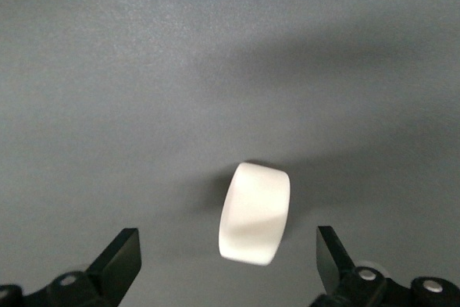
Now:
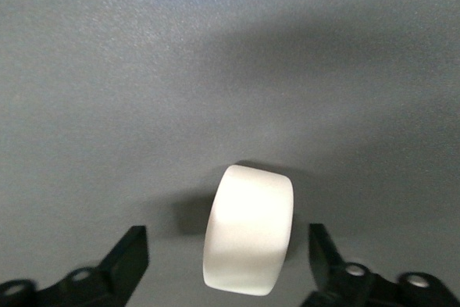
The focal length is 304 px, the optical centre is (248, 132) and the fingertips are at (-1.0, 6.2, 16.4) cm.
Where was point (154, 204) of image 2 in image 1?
[172, 190]
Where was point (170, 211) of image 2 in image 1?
[188, 195]
